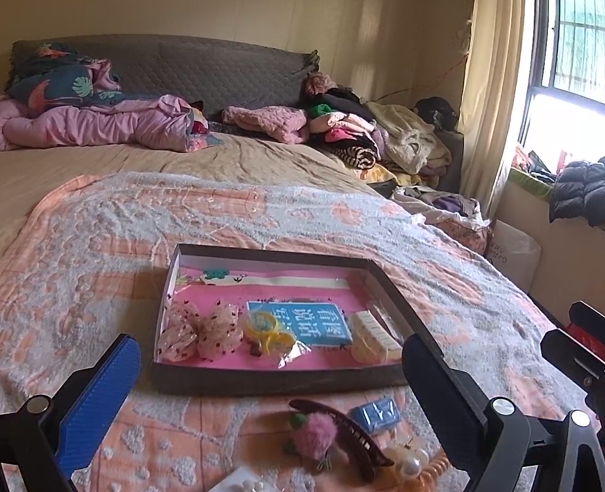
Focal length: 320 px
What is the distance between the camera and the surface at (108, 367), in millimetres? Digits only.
79
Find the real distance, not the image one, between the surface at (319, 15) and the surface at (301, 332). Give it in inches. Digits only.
96.6
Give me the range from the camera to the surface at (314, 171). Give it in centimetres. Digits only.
122.3
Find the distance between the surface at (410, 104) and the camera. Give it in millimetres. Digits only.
2379
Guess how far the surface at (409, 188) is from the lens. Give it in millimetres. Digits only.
1750
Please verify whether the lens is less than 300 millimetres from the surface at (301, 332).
no
